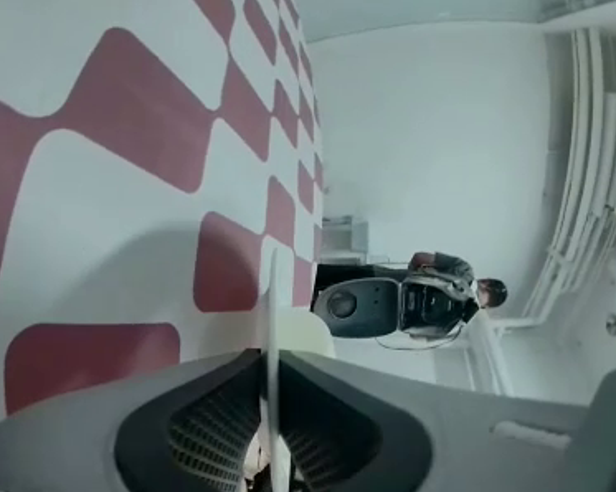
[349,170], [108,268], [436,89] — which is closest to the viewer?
[108,268]

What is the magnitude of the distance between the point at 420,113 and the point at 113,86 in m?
2.480

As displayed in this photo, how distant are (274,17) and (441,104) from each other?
226.3 cm

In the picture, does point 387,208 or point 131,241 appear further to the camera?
point 387,208

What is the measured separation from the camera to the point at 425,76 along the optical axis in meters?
1.814

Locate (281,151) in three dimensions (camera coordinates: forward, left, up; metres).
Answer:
(0.274, 0.029, 0.110)

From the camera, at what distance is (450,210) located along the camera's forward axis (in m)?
2.446

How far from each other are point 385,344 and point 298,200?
311.9cm

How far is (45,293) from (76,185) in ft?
0.134

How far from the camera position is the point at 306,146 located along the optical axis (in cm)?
38.0

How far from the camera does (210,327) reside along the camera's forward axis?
0.146 m

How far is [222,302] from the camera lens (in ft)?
0.520

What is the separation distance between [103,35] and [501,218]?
3.173 metres

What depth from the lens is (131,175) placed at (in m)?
0.091

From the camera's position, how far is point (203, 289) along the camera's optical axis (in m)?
0.141

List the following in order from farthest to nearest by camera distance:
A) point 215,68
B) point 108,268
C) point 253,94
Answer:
point 253,94 → point 215,68 → point 108,268

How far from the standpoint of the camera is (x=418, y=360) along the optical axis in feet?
9.212

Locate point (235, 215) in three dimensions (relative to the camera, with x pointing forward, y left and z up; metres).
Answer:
(0.178, 0.054, 0.023)

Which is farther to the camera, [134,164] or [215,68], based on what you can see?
[215,68]

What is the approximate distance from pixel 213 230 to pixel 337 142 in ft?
7.808

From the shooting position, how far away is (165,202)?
0.112m

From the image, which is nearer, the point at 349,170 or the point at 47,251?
the point at 47,251

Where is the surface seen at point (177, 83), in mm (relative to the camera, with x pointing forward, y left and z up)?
(115, 73, 95)
